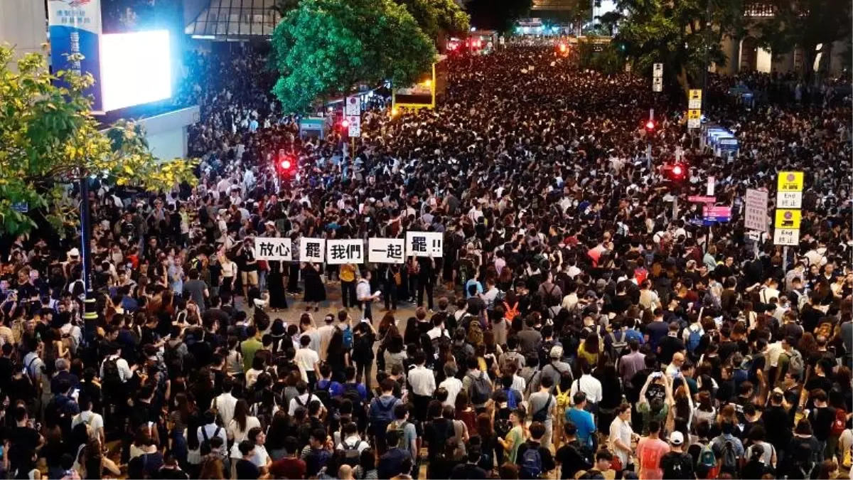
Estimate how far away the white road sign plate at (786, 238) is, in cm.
1721.9
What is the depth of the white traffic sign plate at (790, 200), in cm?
1717.2
